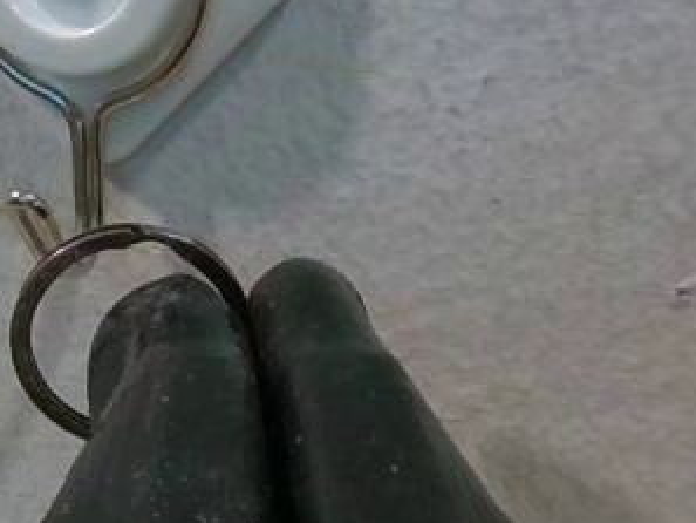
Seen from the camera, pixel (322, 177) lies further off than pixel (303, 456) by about 5 cm.
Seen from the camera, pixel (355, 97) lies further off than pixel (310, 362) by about 2 cm.
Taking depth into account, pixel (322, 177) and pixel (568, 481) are 5 cm apart.
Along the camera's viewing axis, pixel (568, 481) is 12 cm out.
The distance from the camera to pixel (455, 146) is 11 cm.
